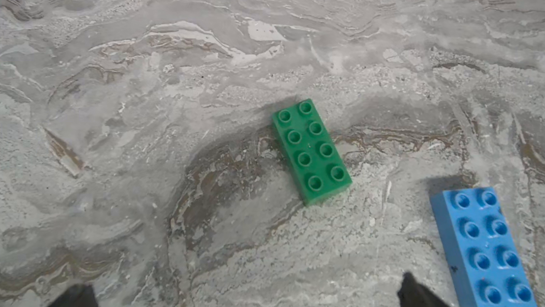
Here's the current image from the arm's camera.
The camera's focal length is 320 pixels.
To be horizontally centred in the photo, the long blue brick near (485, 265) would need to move left.
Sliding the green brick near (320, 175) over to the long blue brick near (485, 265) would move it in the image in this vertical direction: down.
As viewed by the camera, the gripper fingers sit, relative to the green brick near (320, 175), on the left.
